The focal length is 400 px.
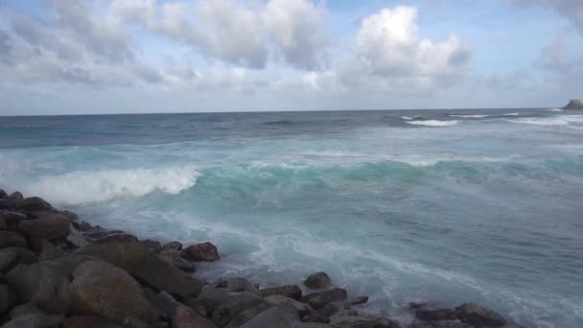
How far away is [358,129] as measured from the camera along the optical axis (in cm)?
3750

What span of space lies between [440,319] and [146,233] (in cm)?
665

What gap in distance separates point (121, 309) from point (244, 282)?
251 cm

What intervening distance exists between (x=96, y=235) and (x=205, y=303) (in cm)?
470

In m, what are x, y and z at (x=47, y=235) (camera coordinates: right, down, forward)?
(-4.14, 1.21, 6.81)

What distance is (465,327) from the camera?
518 cm

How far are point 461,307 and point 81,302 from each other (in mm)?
4668

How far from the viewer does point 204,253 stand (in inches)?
298

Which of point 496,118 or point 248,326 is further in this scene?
point 496,118

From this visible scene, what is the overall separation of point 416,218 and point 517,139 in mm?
20187

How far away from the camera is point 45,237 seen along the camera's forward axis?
22.3 feet

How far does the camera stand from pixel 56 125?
49656mm

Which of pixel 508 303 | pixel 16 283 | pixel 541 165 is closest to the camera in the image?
pixel 16 283

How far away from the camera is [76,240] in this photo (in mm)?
7312

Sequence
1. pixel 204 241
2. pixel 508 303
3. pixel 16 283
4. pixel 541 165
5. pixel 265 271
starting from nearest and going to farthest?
pixel 16 283 → pixel 508 303 → pixel 265 271 → pixel 204 241 → pixel 541 165

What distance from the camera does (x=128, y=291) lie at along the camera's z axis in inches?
155

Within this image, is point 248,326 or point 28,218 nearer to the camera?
point 248,326

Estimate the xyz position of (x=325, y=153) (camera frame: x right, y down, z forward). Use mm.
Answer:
(1716, -508, 20234)

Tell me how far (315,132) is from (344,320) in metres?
30.0

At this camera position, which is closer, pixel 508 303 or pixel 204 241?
pixel 508 303

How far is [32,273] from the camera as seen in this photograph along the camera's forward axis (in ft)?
14.3

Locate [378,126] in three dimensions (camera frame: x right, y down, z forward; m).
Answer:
(9.42, -4.11, 43.59)

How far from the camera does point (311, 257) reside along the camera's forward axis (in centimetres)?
765
